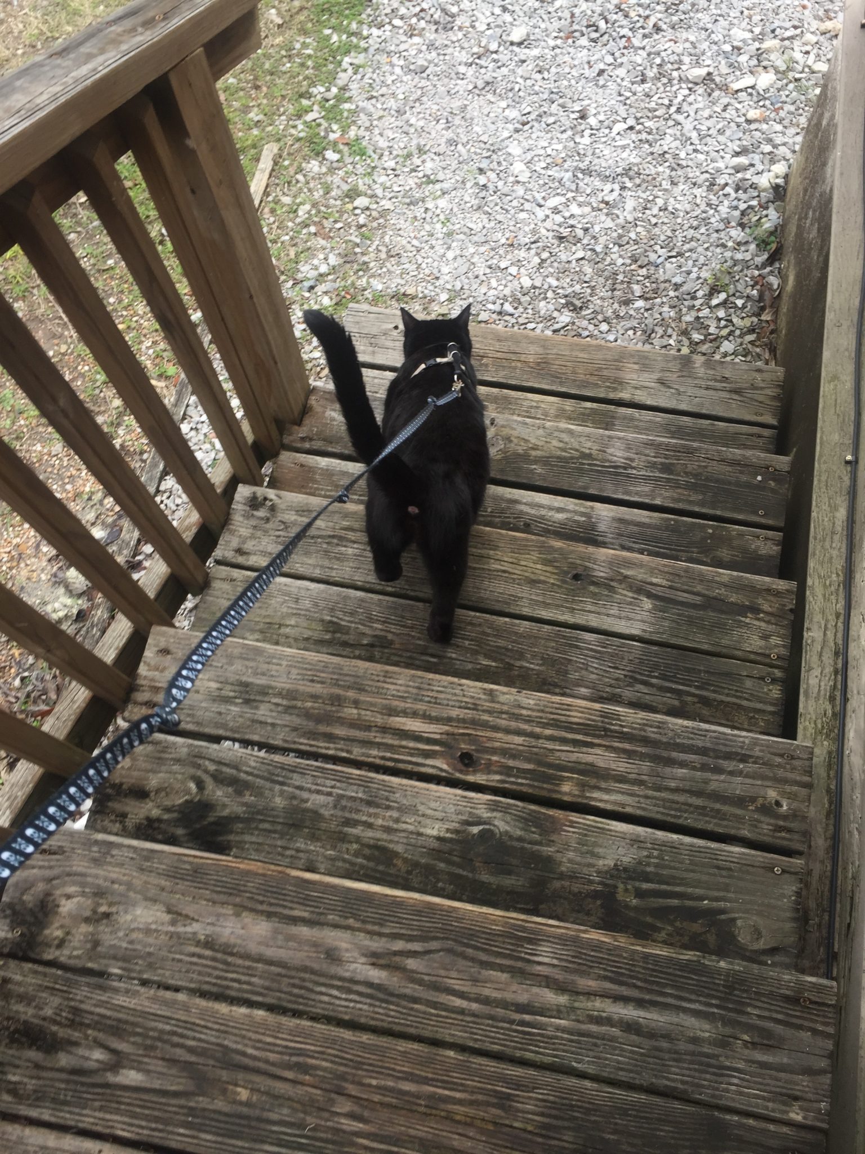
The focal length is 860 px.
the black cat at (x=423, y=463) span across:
19 centimetres
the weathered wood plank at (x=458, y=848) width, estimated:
13 centimetres
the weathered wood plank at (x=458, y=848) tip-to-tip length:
84 centimetres
